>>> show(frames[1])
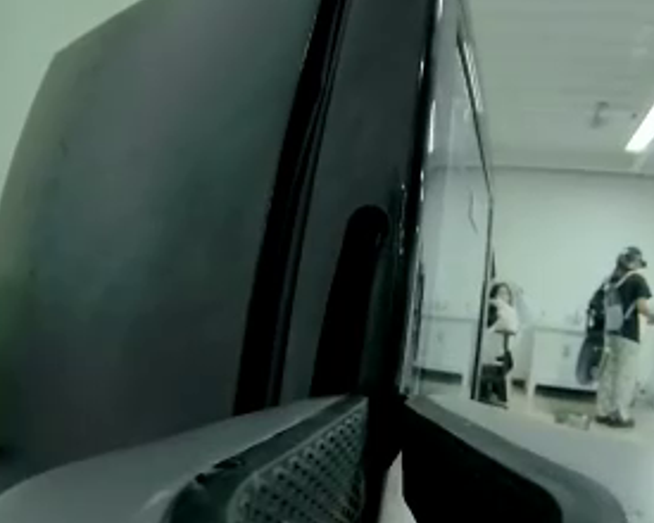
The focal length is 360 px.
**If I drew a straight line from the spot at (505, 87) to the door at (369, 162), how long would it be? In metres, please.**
3.73

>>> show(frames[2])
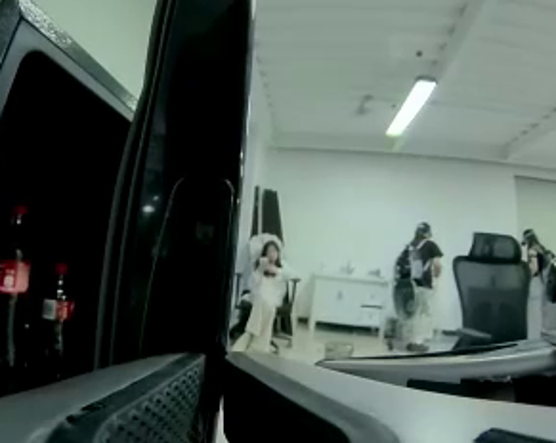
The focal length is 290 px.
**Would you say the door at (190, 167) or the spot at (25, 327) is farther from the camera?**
spot at (25, 327)

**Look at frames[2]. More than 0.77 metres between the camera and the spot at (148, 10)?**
Yes.

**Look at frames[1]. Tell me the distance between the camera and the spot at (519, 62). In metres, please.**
2.58

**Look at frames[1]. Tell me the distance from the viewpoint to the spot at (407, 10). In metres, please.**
0.11

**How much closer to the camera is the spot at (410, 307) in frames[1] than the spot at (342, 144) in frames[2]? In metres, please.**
4.43

